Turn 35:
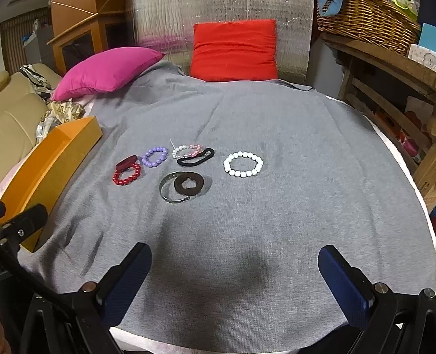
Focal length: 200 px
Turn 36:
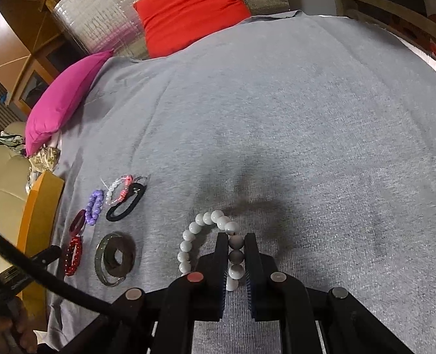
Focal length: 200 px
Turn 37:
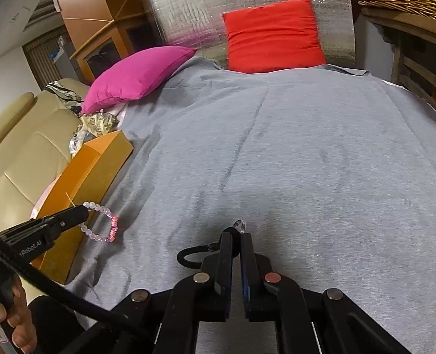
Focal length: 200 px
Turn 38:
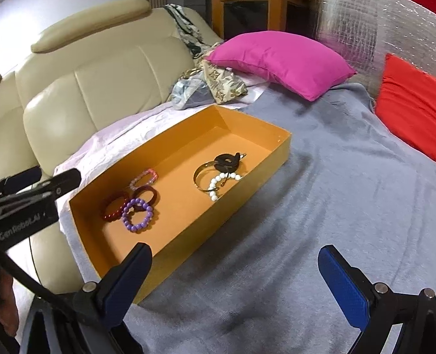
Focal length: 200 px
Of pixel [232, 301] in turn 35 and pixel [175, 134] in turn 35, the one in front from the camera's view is pixel [232, 301] in turn 35.
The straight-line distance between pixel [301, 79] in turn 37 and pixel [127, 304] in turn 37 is 598 mm.
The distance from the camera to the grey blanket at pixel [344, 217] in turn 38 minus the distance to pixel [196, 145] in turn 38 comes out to -150 mm.
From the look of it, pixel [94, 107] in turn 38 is 488 mm from the camera.
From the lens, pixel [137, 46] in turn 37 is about 848 mm away.
